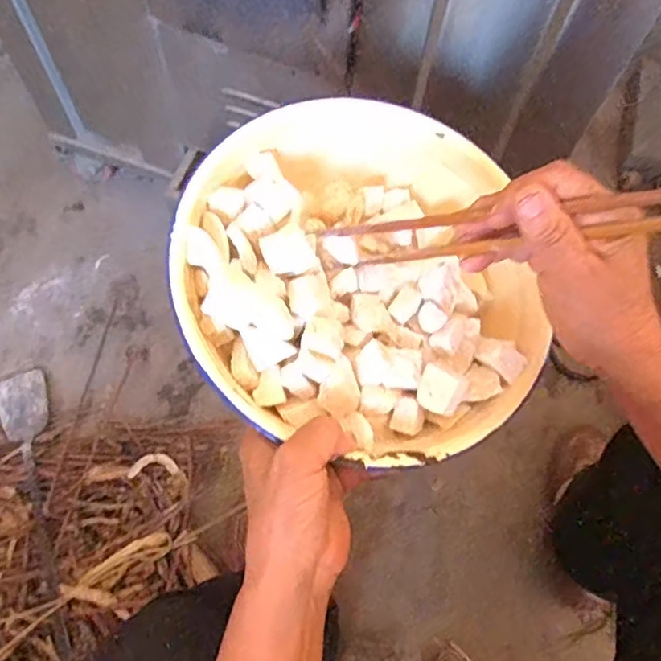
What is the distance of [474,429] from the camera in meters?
0.38

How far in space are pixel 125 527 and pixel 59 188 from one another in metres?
0.54

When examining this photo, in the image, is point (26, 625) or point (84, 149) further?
point (84, 149)

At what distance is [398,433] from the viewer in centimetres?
39.0

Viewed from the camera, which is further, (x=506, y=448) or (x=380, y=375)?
(x=506, y=448)

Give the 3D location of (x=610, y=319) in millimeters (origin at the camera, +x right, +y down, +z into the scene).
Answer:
(144, -6, 306)

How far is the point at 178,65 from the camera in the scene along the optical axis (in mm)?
644

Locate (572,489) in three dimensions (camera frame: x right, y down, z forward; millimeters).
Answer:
(300, 197, 743)

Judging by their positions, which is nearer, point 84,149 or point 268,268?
point 268,268

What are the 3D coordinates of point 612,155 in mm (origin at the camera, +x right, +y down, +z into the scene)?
(537, -333, 1137)

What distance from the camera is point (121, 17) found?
2.018 ft

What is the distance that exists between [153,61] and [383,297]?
43.2cm

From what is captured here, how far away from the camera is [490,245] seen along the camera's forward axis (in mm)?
341

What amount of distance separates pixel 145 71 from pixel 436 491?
624 mm

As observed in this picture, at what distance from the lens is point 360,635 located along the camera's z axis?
724mm

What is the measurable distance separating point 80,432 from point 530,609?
608mm

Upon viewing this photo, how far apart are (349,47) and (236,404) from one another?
1.191ft

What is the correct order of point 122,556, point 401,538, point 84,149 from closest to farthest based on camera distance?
point 122,556, point 401,538, point 84,149

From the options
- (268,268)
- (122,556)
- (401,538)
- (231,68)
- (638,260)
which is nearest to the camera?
(638,260)

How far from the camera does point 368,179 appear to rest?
466 mm

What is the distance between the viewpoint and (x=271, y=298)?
374mm

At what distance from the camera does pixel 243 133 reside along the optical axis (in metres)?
0.41

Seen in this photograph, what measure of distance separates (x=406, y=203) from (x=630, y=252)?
191 millimetres
